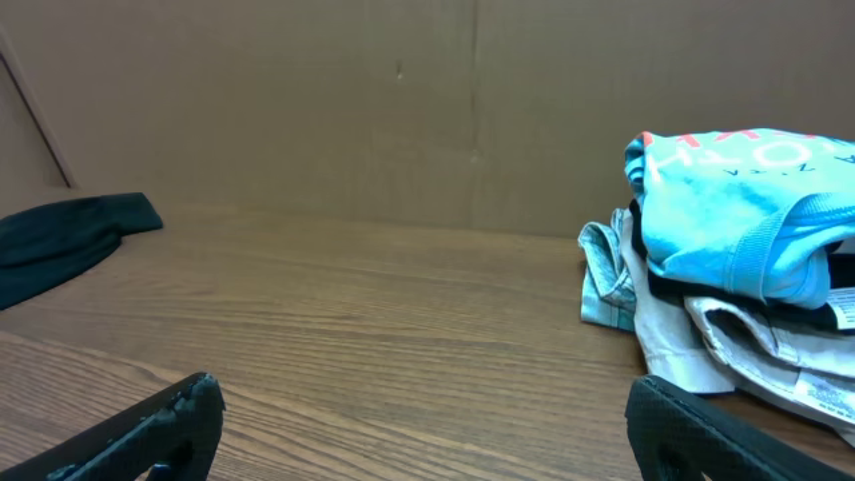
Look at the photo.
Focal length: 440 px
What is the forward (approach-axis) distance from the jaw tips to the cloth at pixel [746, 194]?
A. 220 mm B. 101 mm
A.
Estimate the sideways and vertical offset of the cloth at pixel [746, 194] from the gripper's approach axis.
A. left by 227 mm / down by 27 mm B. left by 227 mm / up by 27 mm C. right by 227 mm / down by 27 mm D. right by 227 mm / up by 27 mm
C.
